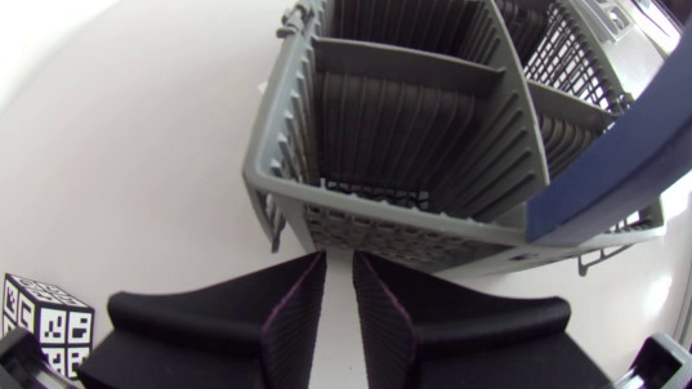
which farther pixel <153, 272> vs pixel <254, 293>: Pixel <153, 272>.
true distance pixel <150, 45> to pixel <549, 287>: 44 centimetres.
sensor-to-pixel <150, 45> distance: 24 centimetres.
